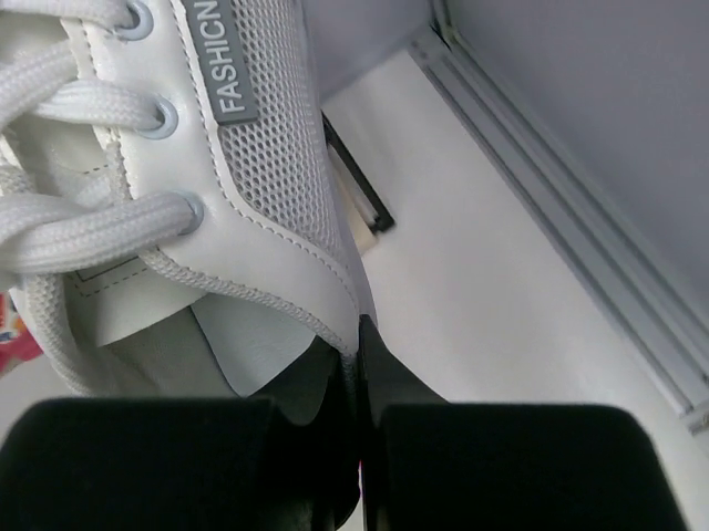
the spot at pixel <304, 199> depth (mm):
105
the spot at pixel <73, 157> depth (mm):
92
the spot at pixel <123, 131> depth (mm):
89
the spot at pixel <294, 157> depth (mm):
105
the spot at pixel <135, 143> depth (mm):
89
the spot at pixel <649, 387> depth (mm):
433
